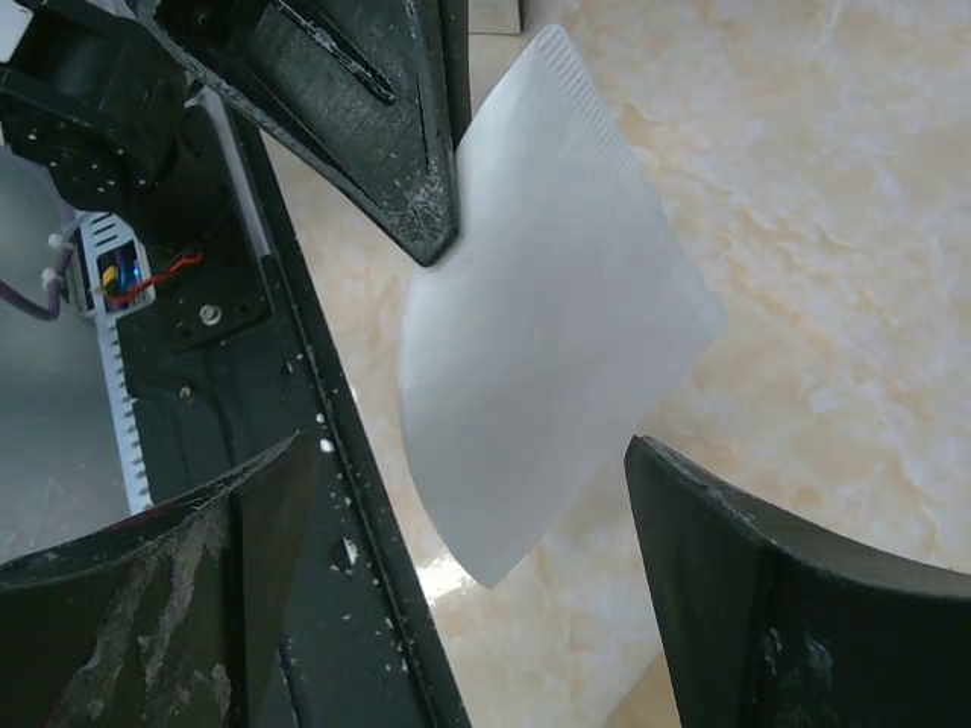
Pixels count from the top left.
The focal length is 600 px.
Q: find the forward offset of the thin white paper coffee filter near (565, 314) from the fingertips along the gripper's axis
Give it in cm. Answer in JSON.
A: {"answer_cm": 3.0}
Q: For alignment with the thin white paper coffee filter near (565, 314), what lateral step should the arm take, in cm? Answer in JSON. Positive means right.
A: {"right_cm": 2.5}
